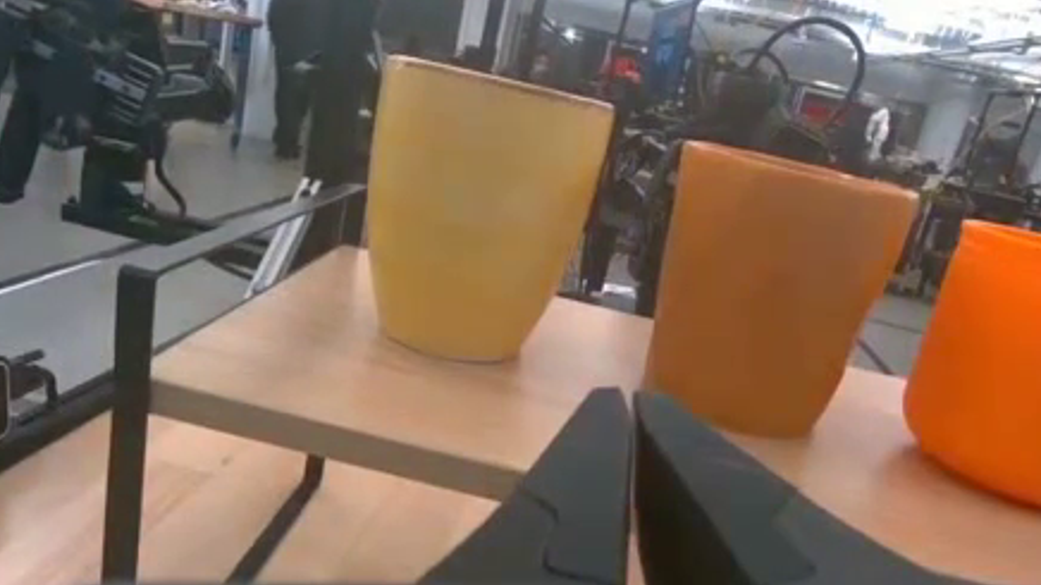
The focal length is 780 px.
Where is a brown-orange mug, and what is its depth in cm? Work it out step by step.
Location: (786, 237)
Edges: (662, 273), (862, 319)
Size in the image = √((862 - 662)² + (319 - 273)²) = 205 px
Actual size ≈ 7.6 cm
Depth = focal length · actual size / size in the image = 780 · 7.6 / 205 = 28.9 cm
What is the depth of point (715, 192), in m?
0.280
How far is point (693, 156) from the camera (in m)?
0.288
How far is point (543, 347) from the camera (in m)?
0.319
